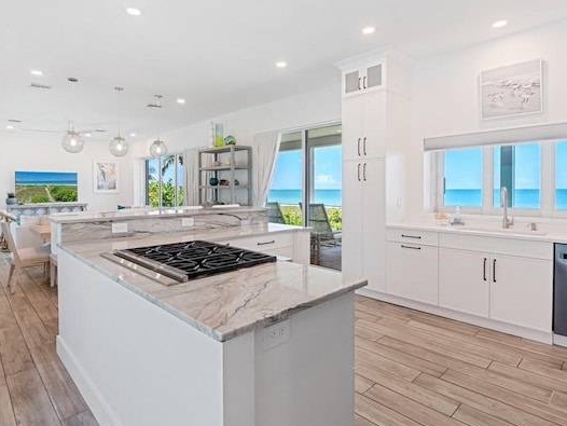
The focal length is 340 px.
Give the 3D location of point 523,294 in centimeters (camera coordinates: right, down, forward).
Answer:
(200, 68, 296)

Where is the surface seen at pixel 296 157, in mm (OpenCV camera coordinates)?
(211, -898, 5485)

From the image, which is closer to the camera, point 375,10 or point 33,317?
point 375,10

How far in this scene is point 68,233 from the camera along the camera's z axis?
240 cm

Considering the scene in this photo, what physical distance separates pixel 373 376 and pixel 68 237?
234cm

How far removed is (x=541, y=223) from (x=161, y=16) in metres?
3.89

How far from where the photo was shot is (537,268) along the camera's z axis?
2883 millimetres

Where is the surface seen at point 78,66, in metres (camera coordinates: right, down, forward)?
(-2.40, -1.71, 3.81)

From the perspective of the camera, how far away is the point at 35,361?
2484 mm

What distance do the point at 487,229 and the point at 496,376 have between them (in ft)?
4.87

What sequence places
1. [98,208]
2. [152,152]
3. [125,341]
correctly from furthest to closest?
[98,208] > [152,152] > [125,341]

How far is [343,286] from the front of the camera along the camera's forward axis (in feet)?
4.78

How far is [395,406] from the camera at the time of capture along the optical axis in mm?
2078

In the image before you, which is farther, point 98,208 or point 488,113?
point 98,208

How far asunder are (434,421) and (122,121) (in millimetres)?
7373

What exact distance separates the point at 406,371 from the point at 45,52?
4.46 metres

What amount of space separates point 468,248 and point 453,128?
1342mm

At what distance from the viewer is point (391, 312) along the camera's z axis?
11.8 ft

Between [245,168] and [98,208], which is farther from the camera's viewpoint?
[98,208]

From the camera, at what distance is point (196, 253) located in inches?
79.0

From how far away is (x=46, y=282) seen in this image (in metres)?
4.52

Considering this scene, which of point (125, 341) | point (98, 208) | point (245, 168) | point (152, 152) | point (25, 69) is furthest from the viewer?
point (98, 208)

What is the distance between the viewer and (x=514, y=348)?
111 inches
